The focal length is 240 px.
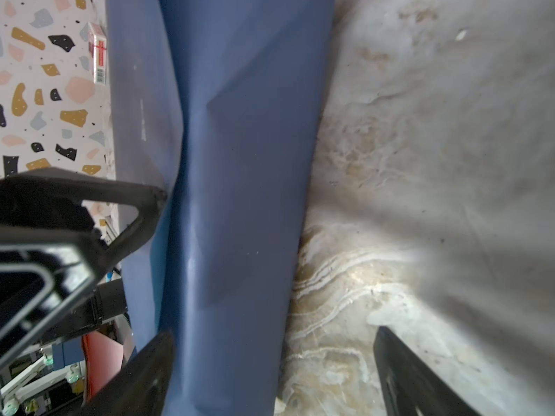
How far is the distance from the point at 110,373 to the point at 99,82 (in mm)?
756

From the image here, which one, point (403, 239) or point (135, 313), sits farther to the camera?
point (135, 313)

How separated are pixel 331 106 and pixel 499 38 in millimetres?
67

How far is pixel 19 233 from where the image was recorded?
0.229 feet

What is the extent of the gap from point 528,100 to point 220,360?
16.5 cm

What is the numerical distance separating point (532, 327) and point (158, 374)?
0.132 metres

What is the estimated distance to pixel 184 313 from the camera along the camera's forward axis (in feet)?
0.376

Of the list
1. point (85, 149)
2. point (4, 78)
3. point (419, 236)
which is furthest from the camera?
point (85, 149)

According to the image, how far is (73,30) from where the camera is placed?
53.5 centimetres

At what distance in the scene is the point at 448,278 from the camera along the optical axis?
0.329ft

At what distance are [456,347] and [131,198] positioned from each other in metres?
0.159

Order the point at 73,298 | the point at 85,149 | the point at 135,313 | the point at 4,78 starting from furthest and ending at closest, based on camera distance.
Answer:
the point at 85,149 > the point at 4,78 > the point at 135,313 > the point at 73,298

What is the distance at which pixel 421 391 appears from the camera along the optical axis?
6.6 centimetres

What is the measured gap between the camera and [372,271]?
124 millimetres

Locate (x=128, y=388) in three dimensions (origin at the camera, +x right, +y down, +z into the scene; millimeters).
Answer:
(-42, 47, 66)

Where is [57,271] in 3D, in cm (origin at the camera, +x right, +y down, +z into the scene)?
(-6.8, 1.8, 7.2)

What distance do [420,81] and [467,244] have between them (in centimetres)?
6.5

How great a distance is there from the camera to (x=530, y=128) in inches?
3.10

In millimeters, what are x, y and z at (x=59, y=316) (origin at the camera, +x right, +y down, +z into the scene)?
(-72, 34, 77)

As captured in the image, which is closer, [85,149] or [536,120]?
[536,120]

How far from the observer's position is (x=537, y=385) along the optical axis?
0.085 m

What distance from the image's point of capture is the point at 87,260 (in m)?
0.072

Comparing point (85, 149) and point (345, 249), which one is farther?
point (85, 149)
